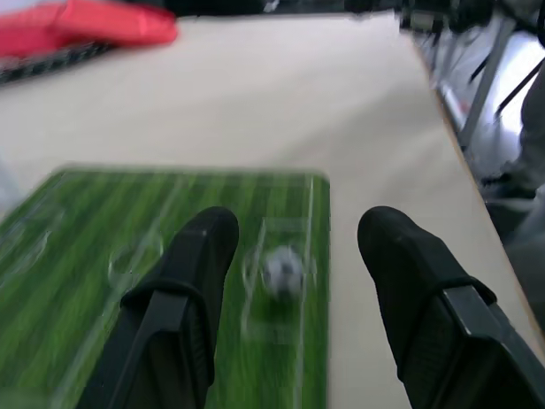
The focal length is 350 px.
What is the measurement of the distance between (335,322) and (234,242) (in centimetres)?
8.5

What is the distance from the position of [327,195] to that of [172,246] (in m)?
0.18

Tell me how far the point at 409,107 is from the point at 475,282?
0.31 m

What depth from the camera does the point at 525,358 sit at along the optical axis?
60 mm

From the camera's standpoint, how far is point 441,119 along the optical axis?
32.0 centimetres

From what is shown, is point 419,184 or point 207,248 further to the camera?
point 419,184

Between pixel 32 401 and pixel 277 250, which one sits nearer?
pixel 32 401

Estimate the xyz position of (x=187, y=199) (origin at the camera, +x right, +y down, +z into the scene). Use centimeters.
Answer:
(-6.2, -0.4, 25.6)

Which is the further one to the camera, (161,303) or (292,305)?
(292,305)

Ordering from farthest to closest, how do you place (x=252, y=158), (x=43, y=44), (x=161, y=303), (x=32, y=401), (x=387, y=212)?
(x=43, y=44)
(x=252, y=158)
(x=32, y=401)
(x=387, y=212)
(x=161, y=303)

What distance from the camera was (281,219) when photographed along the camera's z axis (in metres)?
0.23

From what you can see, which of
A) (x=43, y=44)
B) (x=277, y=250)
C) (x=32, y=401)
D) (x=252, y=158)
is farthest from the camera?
(x=43, y=44)

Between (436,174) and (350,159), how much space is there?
65 mm

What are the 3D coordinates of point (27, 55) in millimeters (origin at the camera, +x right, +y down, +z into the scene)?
(-413, -252, 582)

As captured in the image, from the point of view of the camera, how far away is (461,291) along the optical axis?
0.215 ft

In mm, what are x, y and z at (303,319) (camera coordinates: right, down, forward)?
(15, 56, 169)

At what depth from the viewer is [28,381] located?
0.520ft

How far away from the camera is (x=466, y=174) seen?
0.828 ft

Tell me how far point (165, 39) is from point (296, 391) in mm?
608

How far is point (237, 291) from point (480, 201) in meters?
0.17

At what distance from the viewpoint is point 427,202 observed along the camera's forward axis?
0.23 m

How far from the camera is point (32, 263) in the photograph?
0.719 ft

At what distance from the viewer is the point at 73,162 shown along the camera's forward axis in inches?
12.67
